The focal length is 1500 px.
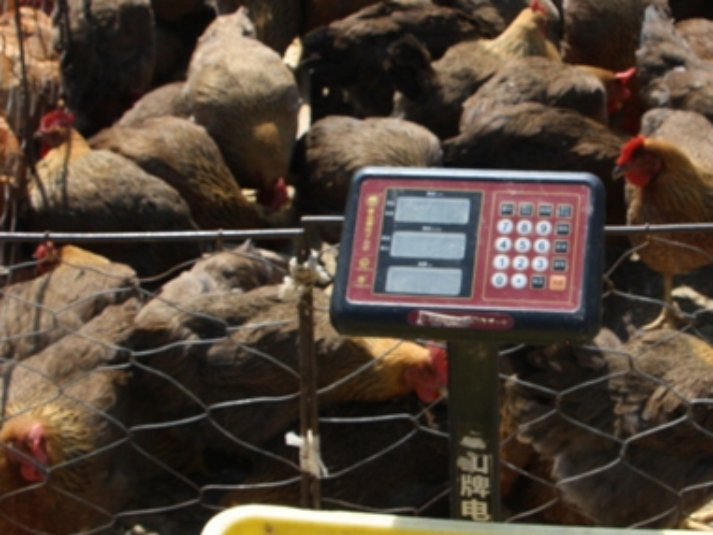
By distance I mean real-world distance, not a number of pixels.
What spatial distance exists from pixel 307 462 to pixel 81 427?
692 millimetres

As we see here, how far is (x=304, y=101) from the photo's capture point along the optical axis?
6.07 meters

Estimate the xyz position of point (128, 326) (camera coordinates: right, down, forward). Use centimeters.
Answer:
(-62, 16, 424)

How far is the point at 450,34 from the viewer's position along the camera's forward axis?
19.3 ft

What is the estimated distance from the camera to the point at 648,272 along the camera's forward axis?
540 centimetres

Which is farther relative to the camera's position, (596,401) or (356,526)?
(596,401)

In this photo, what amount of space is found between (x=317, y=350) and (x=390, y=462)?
36 cm

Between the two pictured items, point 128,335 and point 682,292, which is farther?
point 682,292

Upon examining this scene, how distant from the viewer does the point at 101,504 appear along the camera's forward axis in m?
3.97

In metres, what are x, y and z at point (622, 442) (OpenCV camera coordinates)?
(0.68, 0.45, 3.81)

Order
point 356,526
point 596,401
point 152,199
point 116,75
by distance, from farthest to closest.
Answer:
1. point 116,75
2. point 152,199
3. point 596,401
4. point 356,526

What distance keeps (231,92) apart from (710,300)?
6.18 ft

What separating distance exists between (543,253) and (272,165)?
3.07 meters

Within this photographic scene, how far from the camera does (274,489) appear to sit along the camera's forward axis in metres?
4.12

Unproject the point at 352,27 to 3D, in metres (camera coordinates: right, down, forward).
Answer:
(-0.01, -0.93, 5.82)

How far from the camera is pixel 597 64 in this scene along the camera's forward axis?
606 centimetres

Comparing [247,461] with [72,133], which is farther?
[72,133]

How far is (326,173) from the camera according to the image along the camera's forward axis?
5.23m

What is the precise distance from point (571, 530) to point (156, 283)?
8.46ft

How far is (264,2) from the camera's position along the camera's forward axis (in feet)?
20.1

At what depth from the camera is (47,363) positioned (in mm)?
4149

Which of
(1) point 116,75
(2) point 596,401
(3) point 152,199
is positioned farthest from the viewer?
(1) point 116,75

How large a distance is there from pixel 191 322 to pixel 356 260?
1.73 m
